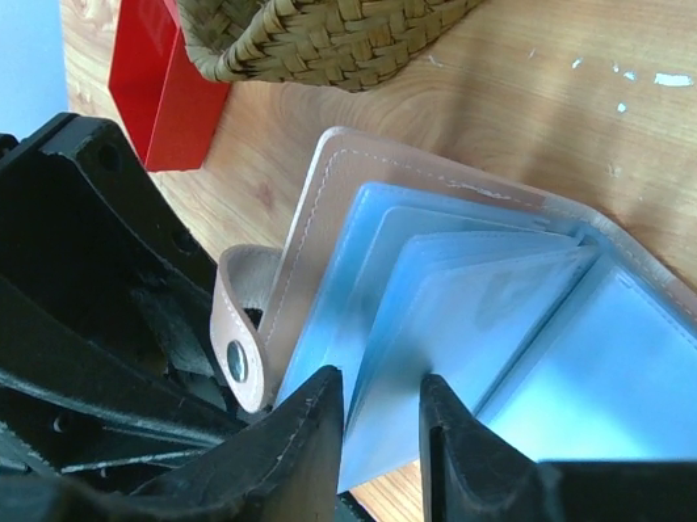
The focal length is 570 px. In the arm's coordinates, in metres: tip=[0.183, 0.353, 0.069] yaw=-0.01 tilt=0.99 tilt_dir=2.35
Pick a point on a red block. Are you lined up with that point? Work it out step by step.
Red block: at (169, 104)
Where the gripper would land if lowered vertically: (507, 337)
Offset right in the image ≈ -0.179 m
Offset up in the image ≈ 0.086 m
Image right, in the arm's axes = (cos(yaw), sin(yaw)) = (cos(-0.01), sin(-0.01)) = (1.000, -0.010)
Image up, in the arm's axes = (-sin(yaw), cos(yaw)) = (0.010, 1.000)
Move = offset right · image right + offset up · image up = -0.179 · (1.000, -0.010) + 0.086 · (0.010, 1.000) = (-0.178, 0.088) m
New position = tip + move = (0.183, 0.353) + (-0.178, 0.088) = (0.005, 0.441) m
Length of the move = √((-0.178)² + 0.088²) = 0.199 m
Lined up (within 0.02 m)? 0.199 ≥ 0.02, so no
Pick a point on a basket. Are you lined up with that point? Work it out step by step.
Basket: at (316, 42)
Where the gripper would land if lowered vertically: (507, 337)
Offset right in the image ≈ -0.035 m
Offset up in the image ≈ 0.090 m
Image right, in the arm's axes = (cos(yaw), sin(yaw)) = (cos(-0.01), sin(-0.01)) = (1.000, -0.010)
Image up, in the arm's axes = (-sin(yaw), cos(yaw)) = (0.010, 1.000)
Move = offset right · image right + offset up · image up = -0.035 · (1.000, -0.010) + 0.090 · (0.010, 1.000) = (-0.034, 0.090) m
New position = tip + move = (0.183, 0.353) + (-0.034, 0.090) = (0.149, 0.443) m
Length of the move = √((-0.034)² + 0.090²) = 0.096 m
Lined up (within 0.02 m)? 0.096 ≥ 0.02, so no
